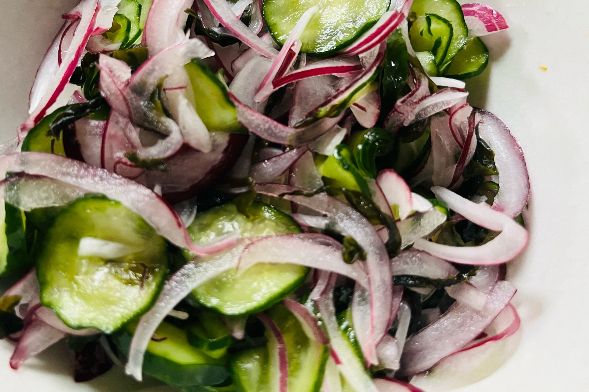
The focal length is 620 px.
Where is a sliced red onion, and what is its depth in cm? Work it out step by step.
Position in the image: (108, 188)
Edges: (8, 155), (229, 245)
Apparent size = sqrt((229 - 8)^2 + (245 - 155)^2) = 239 px
Real size ≈ 5.8 cm
Distance = focal length * real size / apparent size = 620 * 5.8 / 239 = 15.0 cm
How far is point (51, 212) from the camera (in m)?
0.153
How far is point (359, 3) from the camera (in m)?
0.173
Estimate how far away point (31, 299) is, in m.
0.159
